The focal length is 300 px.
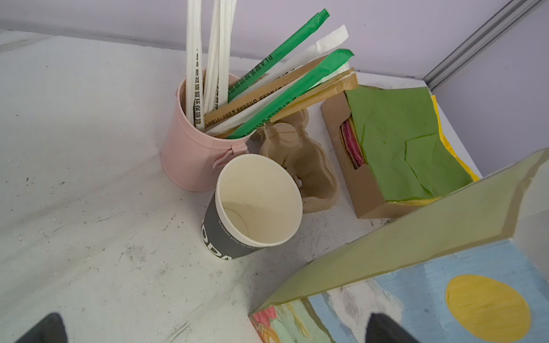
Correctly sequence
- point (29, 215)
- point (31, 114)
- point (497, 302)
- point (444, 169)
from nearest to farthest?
point (497, 302) → point (29, 215) → point (31, 114) → point (444, 169)

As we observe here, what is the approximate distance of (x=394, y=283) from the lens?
186mm

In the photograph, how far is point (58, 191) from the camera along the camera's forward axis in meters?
0.30

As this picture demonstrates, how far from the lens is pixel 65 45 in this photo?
38.0 centimetres

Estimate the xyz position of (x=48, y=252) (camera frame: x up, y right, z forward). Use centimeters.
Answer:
(-7.7, -22.9, 27.1)

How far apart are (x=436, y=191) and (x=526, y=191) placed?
378mm

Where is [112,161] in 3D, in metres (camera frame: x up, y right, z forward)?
(0.012, -0.201, 0.343)

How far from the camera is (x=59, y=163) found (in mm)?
311

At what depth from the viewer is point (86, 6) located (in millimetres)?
397

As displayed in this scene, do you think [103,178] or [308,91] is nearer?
[308,91]

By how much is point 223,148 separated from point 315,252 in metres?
0.20

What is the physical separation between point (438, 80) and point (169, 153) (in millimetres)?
741

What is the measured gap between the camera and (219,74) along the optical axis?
1.043ft

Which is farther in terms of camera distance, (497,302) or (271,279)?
(271,279)

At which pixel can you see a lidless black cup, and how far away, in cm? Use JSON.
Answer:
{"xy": [251, 207], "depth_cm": 36.4}

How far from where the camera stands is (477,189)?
22.2cm

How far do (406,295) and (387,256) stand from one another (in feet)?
0.10

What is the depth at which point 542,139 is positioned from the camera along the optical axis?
0.69m
